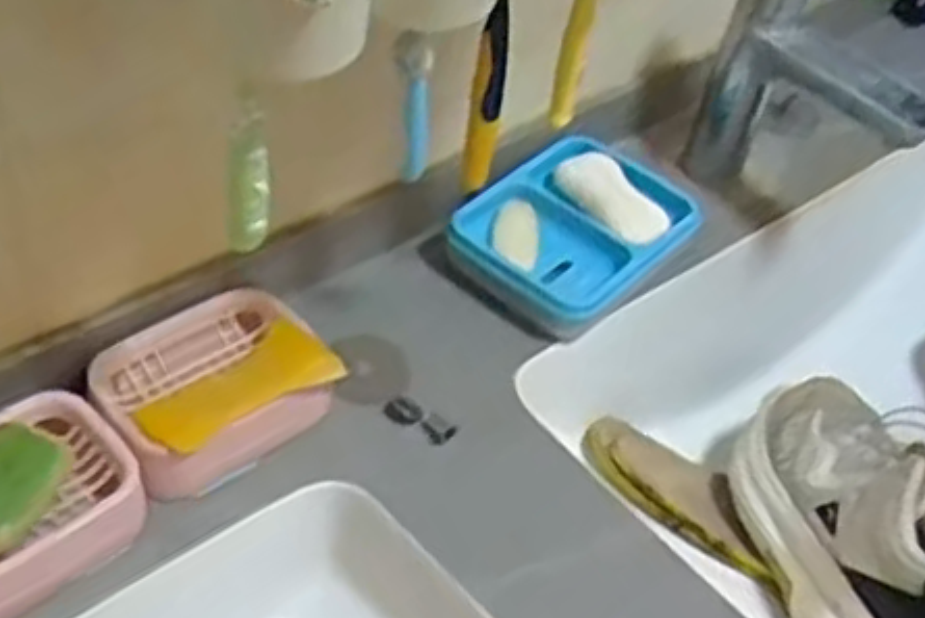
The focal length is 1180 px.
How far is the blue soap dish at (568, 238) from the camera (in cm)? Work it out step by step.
Endpoints: (493, 297), (636, 160)
Physical size ≈ 13.1 cm
Apparent size = √((636 − 493)² + (297 − 160)²) = 198 px
Distance from the camera = focal length × physical size / apparent size = 1180 × 13.1 / 198 = 78.1 cm
